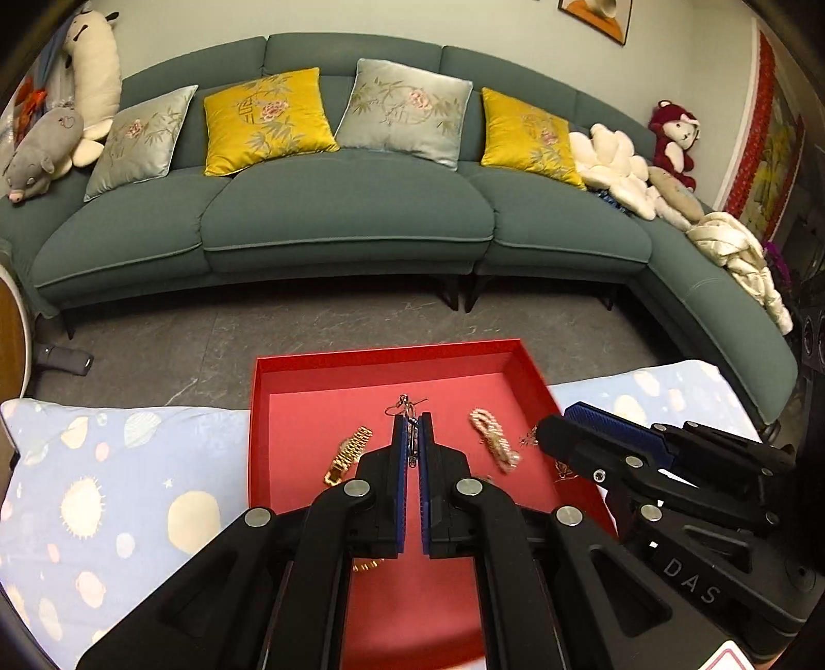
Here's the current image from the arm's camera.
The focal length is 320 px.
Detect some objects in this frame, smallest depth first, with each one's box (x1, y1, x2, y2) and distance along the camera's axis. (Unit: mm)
- red box: [249, 340, 614, 670], 162 mm
- yellow cushion: [204, 68, 339, 176], 692 mm
- light gray floral cushion: [335, 59, 472, 170], 807 mm
- yellow cushion: [481, 88, 586, 190], 914 mm

